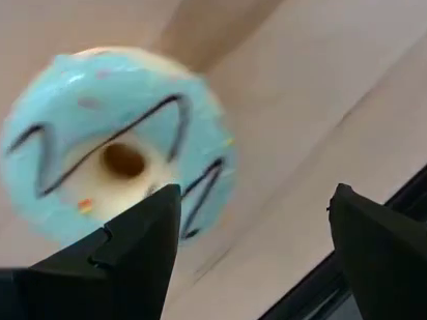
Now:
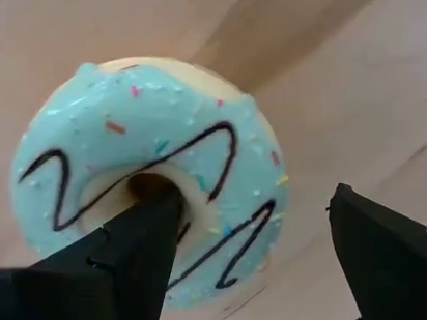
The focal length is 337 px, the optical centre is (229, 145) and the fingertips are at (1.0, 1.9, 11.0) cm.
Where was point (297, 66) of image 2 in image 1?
[239, 49]
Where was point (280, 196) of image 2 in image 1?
[228, 154]
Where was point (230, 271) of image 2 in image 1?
[191, 223]
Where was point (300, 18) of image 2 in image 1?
[236, 8]
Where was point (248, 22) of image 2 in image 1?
[194, 13]
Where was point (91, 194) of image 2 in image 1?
[70, 161]
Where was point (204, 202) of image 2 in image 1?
[164, 162]
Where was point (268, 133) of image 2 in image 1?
[213, 102]
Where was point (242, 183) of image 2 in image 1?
[193, 145]
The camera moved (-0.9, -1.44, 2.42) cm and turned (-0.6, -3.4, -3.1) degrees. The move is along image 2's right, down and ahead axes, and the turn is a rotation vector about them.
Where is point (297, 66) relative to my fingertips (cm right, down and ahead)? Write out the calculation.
Same point in image 1: (239, 49)
Lens distortion: small
Without the rotation = (239, 49) rotated by (0.6, 3.4, 3.1) degrees = (264, 46)
Shift in x = 264 − 297 = -33 px
Pixels from centre = 264 − 229 = 35 px
Depth = (focal length × move right − pixels from centre × move ahead) ÷ shift = (337 × (-0.9) − 35 × 2.42) ÷ (-33) = (-303.3 − 84.7) ÷ (-33) = -388 ÷ (-33) = 11.8 cm
Right of the camera = (x − centre x) × depth ÷ focal length = (297 − 229) × 11.8 ÷ 337 = 2.4 cm
Down from the camera = (y − centre y) × depth ÷ focal length = (66 − 145) × 11.8 ÷ 337 = -2.8 cm
Offset = (right, down, depth) − fingertips = (2.4, -2.8, 11.8) − (1.0, 1.9, 11.0) = (1.4, -4.7, 0.8) cm
Would closing now pinch that exact spot? no
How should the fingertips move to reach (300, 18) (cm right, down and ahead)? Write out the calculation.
Same point in image 1: (236, 8)
Lens distortion: small
Without the rotation = (236, 8) rotated by (0.6, 3.4, 3.1) degrees = (264, 4)
Shift in x = 264 − 300 = -36 px
Pixels from centre = 264 − 229 = 35 px
Depth = (focal length × move right − pixels from centre × move ahead) ÷ shift = (337 × (-0.9) − 35 × 2.42) ÷ (-36) = (-303.3 − 84.7) ÷ (-36) = -388 ÷ (-36) = 10.8 cm
Right of the camera = (x − centre x) × depth ÷ focal length = (300 − 229) × 10.8 ÷ 337 = 2.3 cm
Down from the camera = (y − centre y) × depth ÷ focal length = (18 − 145) × 10.8 ÷ 337 = -4.1 cm
Offset = (right, down, depth) − fingertips = (2.3, -4.1, 10.8) − (1.0, 1.9, 11.0) = (1.3, -6.0, -0.2) cm
Would closing now pinch that exact spot? no
